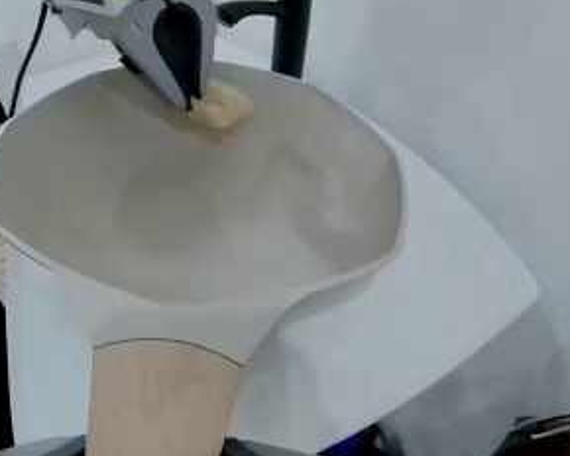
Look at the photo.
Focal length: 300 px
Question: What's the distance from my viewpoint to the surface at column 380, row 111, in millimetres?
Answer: ~417 millimetres

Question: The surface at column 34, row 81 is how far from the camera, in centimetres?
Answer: ~40.5 centimetres

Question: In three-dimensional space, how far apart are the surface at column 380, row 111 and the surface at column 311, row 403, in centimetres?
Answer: ~38.3 centimetres

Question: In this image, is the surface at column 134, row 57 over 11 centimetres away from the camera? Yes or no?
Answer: yes

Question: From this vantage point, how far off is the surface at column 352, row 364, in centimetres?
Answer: ~15.8 centimetres

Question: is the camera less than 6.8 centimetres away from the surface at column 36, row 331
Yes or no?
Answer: no

